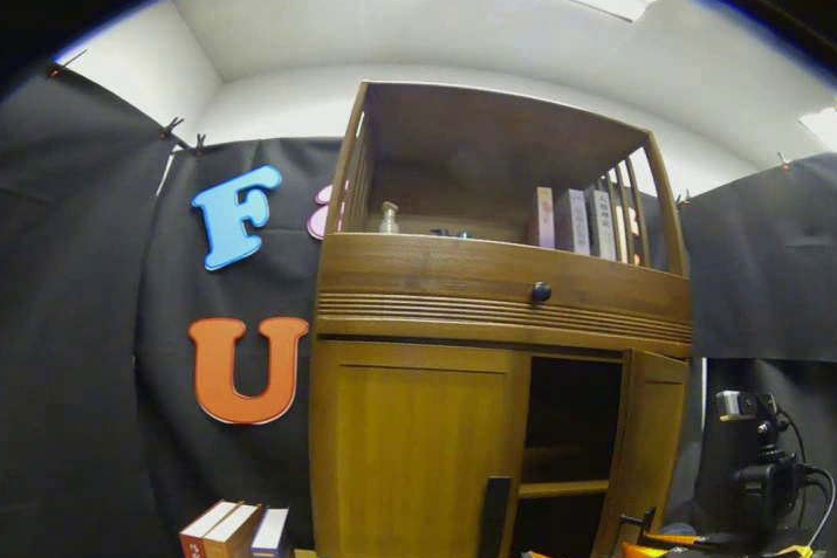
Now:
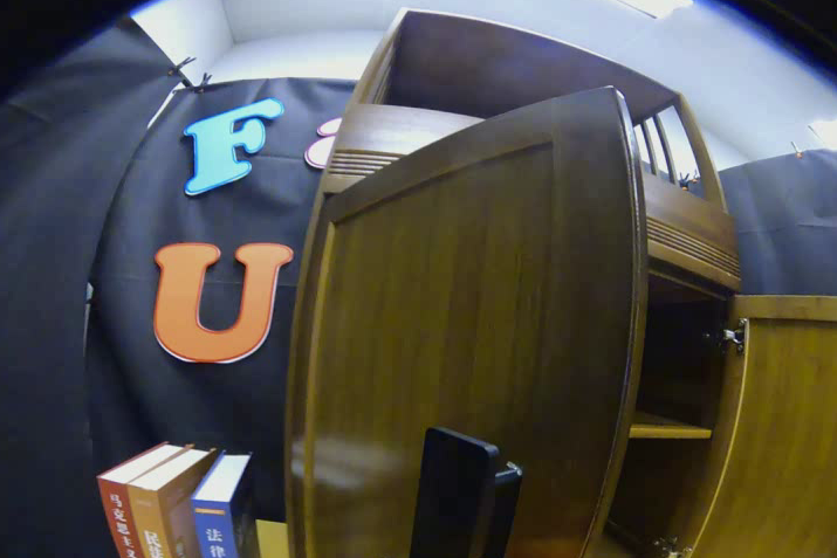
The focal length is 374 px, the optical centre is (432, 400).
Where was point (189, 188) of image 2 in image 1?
[208, 264]
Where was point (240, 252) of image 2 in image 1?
[263, 326]
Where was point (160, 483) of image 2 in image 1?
[226, 535]
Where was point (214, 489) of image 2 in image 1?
[265, 538]
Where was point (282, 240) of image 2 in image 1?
[298, 314]
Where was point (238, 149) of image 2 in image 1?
[245, 222]
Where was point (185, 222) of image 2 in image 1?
[210, 297]
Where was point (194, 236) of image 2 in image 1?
[221, 311]
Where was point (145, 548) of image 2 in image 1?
out of view
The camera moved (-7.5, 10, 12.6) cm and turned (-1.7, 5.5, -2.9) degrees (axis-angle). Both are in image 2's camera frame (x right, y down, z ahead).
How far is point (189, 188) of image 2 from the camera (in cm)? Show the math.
Match in image 1: (208, 264)
Lens distortion: too large to triangulate
Depth by eye ≈ 57.1 cm
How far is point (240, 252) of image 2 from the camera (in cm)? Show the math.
Match in image 1: (263, 326)
Lens distortion: too large to triangulate
Depth by eye ≈ 64.3 cm
